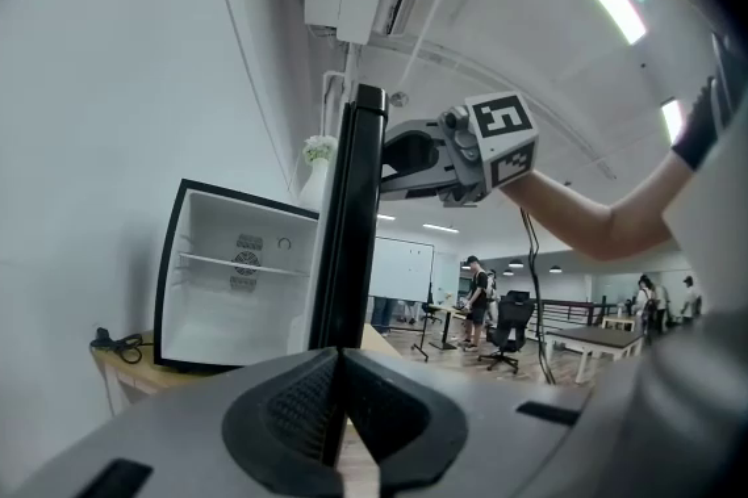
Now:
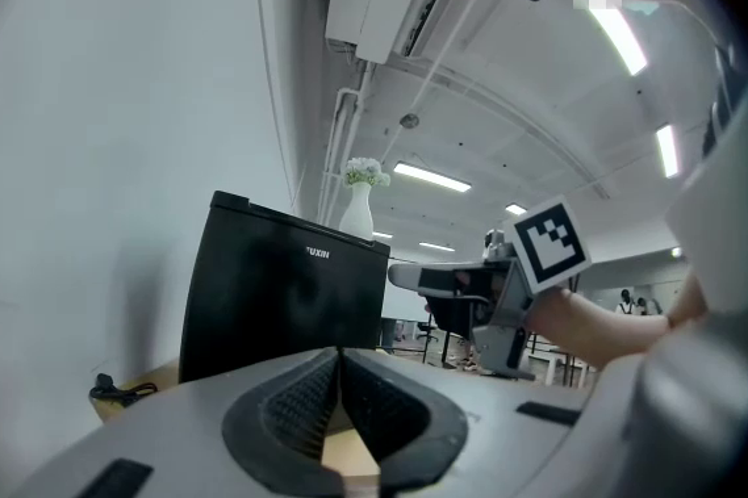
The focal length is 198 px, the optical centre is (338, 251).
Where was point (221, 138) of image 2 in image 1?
[201, 131]
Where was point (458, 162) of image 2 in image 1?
hidden
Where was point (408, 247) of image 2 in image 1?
[412, 229]
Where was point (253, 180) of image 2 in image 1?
[239, 167]
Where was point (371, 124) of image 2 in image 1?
hidden
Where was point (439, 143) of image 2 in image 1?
hidden
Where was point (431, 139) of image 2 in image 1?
[427, 118]
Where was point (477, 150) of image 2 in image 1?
hidden
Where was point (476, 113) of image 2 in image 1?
[471, 89]
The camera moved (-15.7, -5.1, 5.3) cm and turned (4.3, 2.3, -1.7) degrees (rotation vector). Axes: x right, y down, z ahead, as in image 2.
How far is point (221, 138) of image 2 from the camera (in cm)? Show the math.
Match in image 1: (201, 131)
Lens distortion: too large to triangulate
Estimated depth ≈ 66.6 cm
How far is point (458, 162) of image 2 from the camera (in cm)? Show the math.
Match in image 1: hidden, so can't triangulate
Estimated depth ≈ 324.6 cm
